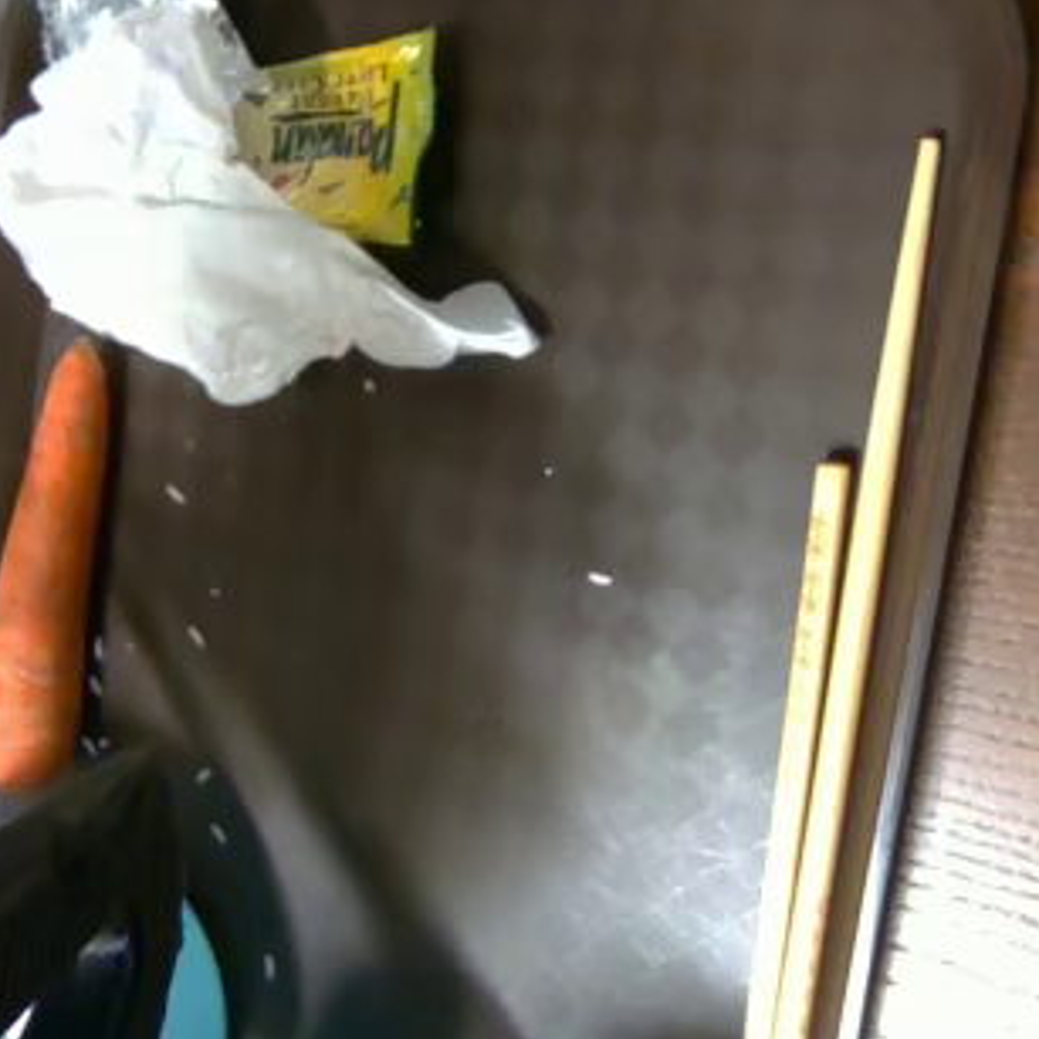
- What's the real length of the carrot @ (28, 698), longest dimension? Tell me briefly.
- Estimated 13.2cm.
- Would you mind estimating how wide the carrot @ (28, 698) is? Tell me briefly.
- The carrot @ (28, 698): about 2.4cm.
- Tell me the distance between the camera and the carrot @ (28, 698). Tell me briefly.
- The depth is 31.9cm.
